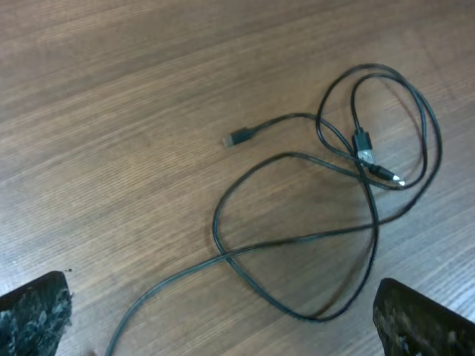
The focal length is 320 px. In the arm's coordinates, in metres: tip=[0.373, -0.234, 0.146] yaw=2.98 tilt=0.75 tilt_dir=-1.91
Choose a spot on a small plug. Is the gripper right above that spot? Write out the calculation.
Small plug: pixel (243, 133)
Where the gripper would land: (190, 278)
Offset right in the picture ≈ 0.040 m
Offset up in the picture ≈ 0.118 m
Picture right, in the arm's axes = (cos(yaw), sin(yaw)) = (cos(2.98), sin(2.98)) = (-0.987, 0.161)
Picture up, in the arm's axes = (-sin(yaw), cos(yaw)) = (-0.161, -0.987)
Move = offset right × picture right + offset up × picture up = 0.040 × (-0.987, 0.161) + 0.118 × (-0.161, -0.987) = (-0.058, -0.110) m
New position = tip + move = (0.373, -0.234) + (-0.058, -0.110) = (0.315, -0.344) m
Length of the move = √((-0.058)² + (-0.110)²) = 0.124 m
Lined up (within 0.02 m)? 0.124 ≥ 0.02, so no
